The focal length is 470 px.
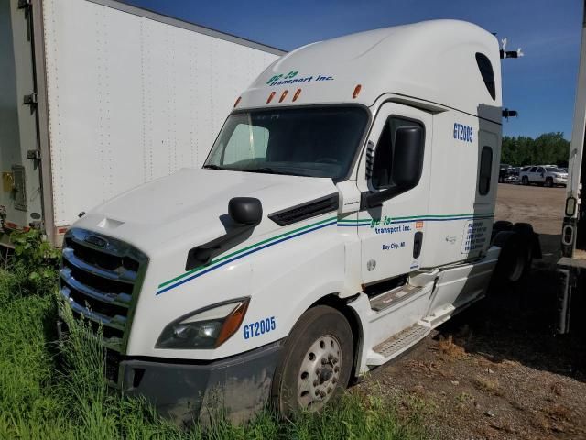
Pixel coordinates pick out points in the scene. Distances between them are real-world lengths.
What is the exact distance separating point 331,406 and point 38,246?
4.09 meters

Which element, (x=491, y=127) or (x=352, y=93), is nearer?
(x=352, y=93)

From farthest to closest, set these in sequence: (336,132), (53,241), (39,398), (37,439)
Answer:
(53,241) > (336,132) > (39,398) > (37,439)

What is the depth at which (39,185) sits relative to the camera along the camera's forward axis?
5.68m

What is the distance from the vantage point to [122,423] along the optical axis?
9.77ft

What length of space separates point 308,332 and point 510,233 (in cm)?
515

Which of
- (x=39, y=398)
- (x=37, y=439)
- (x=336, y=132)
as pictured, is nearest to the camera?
(x=37, y=439)

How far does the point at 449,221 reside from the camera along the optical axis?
17.0ft

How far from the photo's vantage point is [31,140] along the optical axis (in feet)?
18.9

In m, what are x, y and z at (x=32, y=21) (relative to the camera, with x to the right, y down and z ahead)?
(-3.02, -2.30, 5.49)

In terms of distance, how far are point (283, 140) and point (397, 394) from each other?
8.08 ft

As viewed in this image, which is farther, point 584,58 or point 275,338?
point 584,58

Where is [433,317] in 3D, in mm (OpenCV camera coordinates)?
(1535, 1065, 5176)

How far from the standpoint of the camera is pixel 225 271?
299cm

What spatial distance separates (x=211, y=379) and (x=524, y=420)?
103 inches

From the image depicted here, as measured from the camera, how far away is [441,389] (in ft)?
14.1

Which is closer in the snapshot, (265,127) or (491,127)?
(265,127)

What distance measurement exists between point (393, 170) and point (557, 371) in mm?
2758

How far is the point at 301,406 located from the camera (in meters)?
3.35

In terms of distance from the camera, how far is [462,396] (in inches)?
163

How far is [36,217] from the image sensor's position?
19.0ft

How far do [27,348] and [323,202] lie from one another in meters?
2.83

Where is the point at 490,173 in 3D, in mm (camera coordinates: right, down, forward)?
(2517, -590, 6047)
